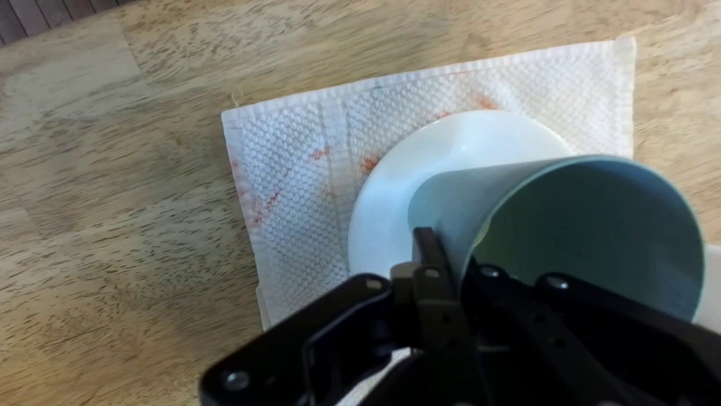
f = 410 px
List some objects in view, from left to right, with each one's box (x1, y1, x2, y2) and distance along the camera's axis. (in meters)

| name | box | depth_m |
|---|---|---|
| white cloth towel | [222, 37, 635, 324] | 0.268 |
| white plate | [348, 110, 573, 277] | 0.281 |

